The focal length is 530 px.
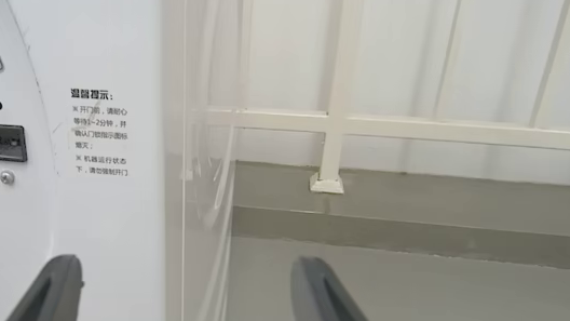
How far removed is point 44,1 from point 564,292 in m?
0.998

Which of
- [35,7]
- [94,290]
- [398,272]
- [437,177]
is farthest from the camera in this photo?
[437,177]

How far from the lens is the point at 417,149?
1261 millimetres

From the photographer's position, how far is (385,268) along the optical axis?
3.340ft

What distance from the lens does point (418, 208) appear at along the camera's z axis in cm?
113.8

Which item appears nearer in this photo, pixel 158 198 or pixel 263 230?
pixel 158 198

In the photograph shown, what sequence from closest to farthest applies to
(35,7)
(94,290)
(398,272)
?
(35,7)
(94,290)
(398,272)

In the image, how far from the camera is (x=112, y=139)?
25.4cm

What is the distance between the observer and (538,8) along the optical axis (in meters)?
1.112

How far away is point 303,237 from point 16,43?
2.814 ft

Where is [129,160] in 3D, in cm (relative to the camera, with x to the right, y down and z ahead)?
(-7.8, 0.0, 25.8)

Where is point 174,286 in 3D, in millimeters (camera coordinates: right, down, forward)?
(-65, 75, 307)

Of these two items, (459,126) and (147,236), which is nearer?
(147,236)

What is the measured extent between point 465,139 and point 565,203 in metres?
0.287

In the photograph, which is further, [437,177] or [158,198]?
[437,177]

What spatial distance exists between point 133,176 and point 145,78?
0.051 metres

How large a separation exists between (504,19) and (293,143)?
45.7cm

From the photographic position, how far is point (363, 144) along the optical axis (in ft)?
4.110

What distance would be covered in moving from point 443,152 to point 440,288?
0.384 metres

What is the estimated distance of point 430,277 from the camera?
1.003 m

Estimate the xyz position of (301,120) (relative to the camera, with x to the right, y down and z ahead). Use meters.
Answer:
(0.028, -0.077, 1.065)

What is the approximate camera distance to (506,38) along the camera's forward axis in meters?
1.132

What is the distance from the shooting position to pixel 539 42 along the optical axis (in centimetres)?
113.7
